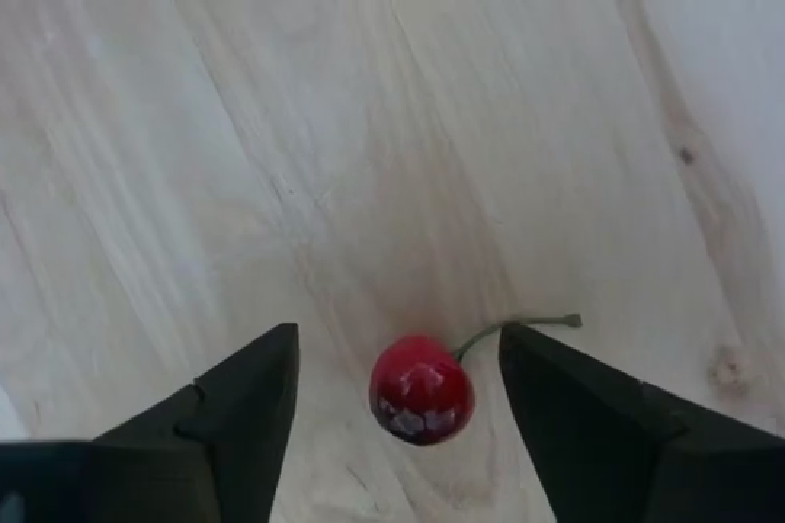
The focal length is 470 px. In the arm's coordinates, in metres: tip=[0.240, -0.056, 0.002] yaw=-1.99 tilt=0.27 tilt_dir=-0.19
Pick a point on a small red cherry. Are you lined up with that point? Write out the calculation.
Small red cherry: at (422, 391)
Going straight down, the gripper lands at: (404, 346)
Gap right in the picture: about 0.004 m
Gap up in the picture: about -0.007 m
Picture right, in the arm's axes = (cos(yaw), sin(yaw)) = (cos(-1.99), sin(-1.99)) = (-0.407, -0.913)
Picture up, in the arm's axes = (-sin(yaw), cos(yaw)) = (0.913, -0.407)
Move = gap right * picture right + gap up * picture up = 0.004 * (-0.407, -0.913) + (-0.007) * (0.913, -0.407) = (-0.008, -0.001) m
Target = tip + move = (0.240, -0.056) + (-0.008, -0.001) = (0.232, -0.057) m
Length of the move = sqrt((-0.008)^2 + (-0.001)^2) = 0.008 m
Lined up (within 0.02 m)? 0.008 < 0.02, so yes
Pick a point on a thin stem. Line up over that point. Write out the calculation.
Thin stem: at (551, 320)
Going straight down, the gripper lands at: (404, 346)
Gap right in the picture: about 0.036 m
Gap up in the picture: about 0.006 m
Picture right, in the arm's axes = (cos(yaw), sin(yaw)) = (cos(-1.99), sin(-1.99)) = (-0.407, -0.913)
Picture up, in the arm's axes = (-sin(yaw), cos(yaw)) = (0.913, -0.407)
Move = gap right * picture right + gap up * picture up = 0.036 * (-0.407, -0.913) + 0.006 * (0.913, -0.407) = (-0.009, -0.035) m
Target = tip + move = (0.240, -0.056) + (-0.009, -0.035) = (0.231, -0.091) m
Length of the move = sqrt((-0.009)^2 + (-0.035)^2) = 0.036 m
Lined up before moving (within 0.02 m)? 0.036 >= 0.02, so no
